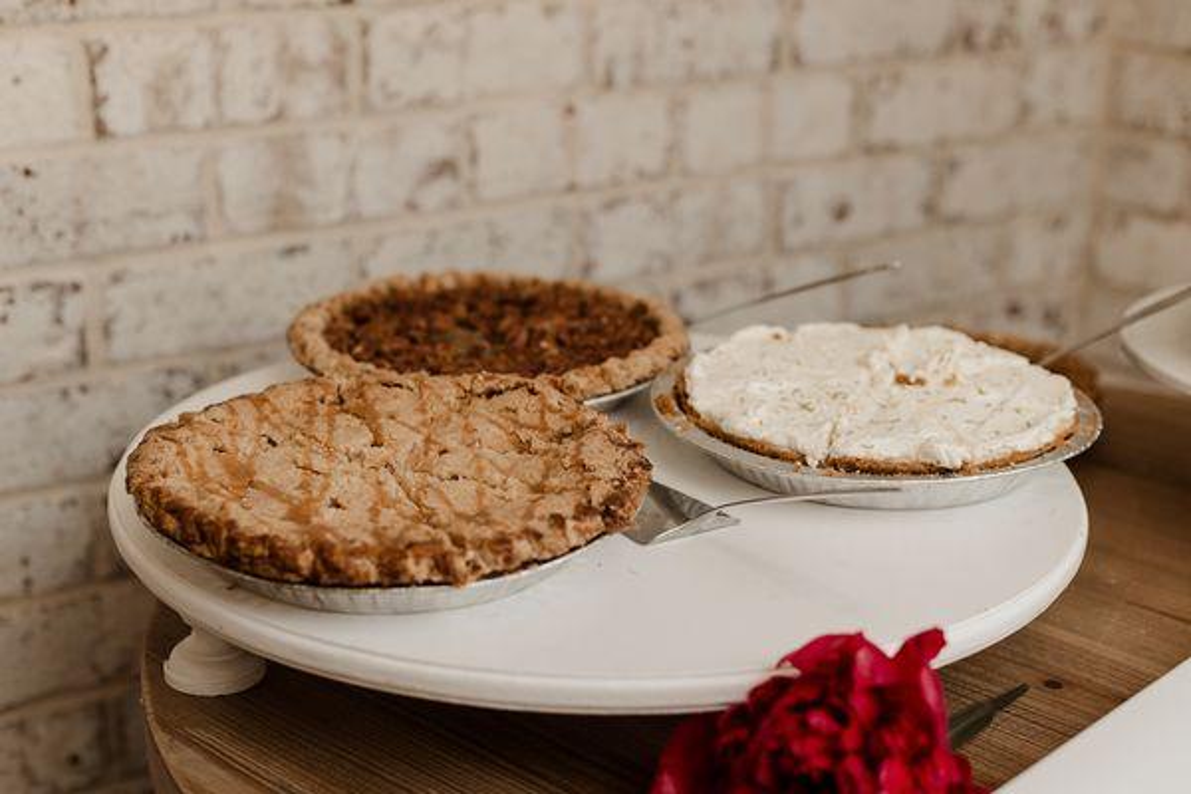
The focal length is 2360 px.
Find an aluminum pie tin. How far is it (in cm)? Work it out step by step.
Pixel: (380, 596)
Endpoints: (141, 529), (594, 544)
Size in pixels = sqrt((594 - 141)^2 + (544 - 529)^2) = 453 px
Physical size: about 19.6 cm
Distance = focal length * physical size / size in pixels = 2360 * 19.6 / 453 = 102.1 cm
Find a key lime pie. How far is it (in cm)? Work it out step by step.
Pixel: (878, 399)
Endpoints: (679, 384), (1072, 411)
Size in pixels = sqrt((1072 - 679)^2 + (411 - 384)^2) = 394 px
Physical size: about 20.3 cm
Distance = focal length * physical size / size in pixels = 2360 * 20.3 / 394 = 121.6 cm
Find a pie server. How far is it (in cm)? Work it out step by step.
Pixel: (701, 515)
Endpoints: (624, 532), (900, 489)
Size in pixels = sqrt((900 - 624)^2 + (532 - 489)^2) = 279 px
Physical size: about 13.6 cm
Distance = focal length * physical size / size in pixels = 2360 * 13.6 / 279 = 115.0 cm
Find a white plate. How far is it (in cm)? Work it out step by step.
Pixel: (665, 596)
Endpoints: (149, 588), (1078, 564)
Size in pixels = sqrt((1078 - 149)^2 + (588 - 564)^2) = 929 px
Physical size: about 42.0 cm
Distance = focal length * physical size / size in pixels = 2360 * 42.0 / 929 = 106.7 cm
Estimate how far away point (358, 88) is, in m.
1.51
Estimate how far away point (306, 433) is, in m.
1.15
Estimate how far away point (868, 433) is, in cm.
116.9
